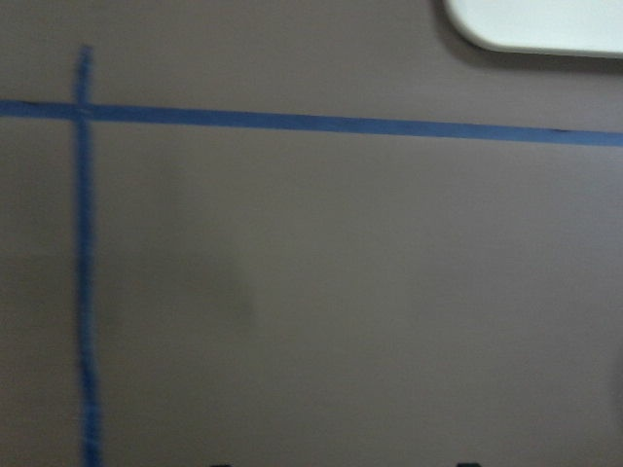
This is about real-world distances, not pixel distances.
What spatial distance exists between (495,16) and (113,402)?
33.8 centimetres

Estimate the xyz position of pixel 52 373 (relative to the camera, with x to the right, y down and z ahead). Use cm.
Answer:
(-13.8, 7.3, 23.9)

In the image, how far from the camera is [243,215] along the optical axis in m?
0.266

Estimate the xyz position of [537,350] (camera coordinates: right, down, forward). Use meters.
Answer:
(0.144, 0.073, 0.288)

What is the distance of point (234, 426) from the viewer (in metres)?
0.252

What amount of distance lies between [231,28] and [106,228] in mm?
141

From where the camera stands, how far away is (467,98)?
0.299 meters

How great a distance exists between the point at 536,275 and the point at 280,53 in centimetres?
21.7

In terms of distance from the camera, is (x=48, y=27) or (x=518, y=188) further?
(x=518, y=188)

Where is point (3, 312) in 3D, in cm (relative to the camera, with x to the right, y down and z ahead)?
(-16.3, 4.1, 23.9)

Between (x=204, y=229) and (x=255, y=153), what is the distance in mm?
54

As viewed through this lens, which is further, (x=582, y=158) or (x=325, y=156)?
(x=582, y=158)

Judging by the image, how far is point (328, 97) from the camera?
0.929 ft

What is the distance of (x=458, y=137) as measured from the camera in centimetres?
29.5

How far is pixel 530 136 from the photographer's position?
30.4 cm

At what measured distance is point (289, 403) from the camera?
259 mm

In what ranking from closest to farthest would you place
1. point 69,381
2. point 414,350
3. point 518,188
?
point 69,381 < point 414,350 < point 518,188

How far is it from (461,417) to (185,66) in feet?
0.883

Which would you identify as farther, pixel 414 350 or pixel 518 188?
pixel 518 188

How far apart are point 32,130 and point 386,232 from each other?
21.1 cm

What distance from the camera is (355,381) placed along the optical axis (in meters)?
0.266

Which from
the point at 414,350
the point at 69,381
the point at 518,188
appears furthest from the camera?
the point at 518,188

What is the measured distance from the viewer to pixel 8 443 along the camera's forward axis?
0.232 meters
